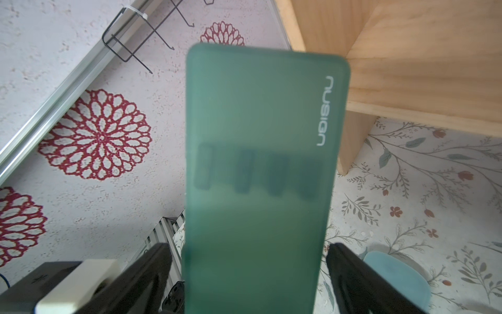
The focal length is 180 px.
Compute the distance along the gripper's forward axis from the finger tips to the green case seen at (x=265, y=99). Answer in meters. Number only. 0.020
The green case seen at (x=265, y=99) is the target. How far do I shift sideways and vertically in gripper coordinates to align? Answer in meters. right: 0.007 and up: 0.073
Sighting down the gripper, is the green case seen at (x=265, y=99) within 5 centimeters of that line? No.
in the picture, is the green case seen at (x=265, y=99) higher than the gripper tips Yes.
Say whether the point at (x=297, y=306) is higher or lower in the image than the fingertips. Lower.
